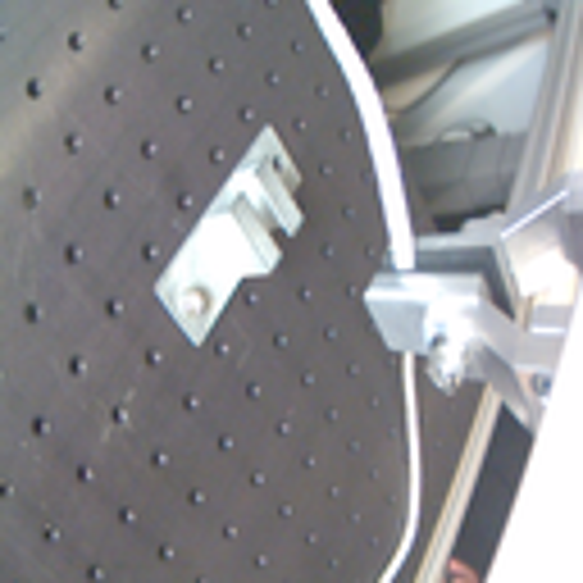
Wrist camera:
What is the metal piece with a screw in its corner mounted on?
The dark perforated board

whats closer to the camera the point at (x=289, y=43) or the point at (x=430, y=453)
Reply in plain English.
That would be the point at (x=289, y=43).

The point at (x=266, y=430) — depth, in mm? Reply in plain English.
The camera is 248 mm from the point at (x=266, y=430).

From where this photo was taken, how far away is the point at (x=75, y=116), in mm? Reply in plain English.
I'd estimate 187 mm.

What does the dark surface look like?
It is a dark flat board with a regular grid of small holes.

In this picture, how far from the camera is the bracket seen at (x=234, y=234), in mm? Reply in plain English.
Looks like 212 mm.

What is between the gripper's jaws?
A white cable appears to run between the gripper's metal jaws.

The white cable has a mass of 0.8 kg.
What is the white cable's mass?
0.8 kg

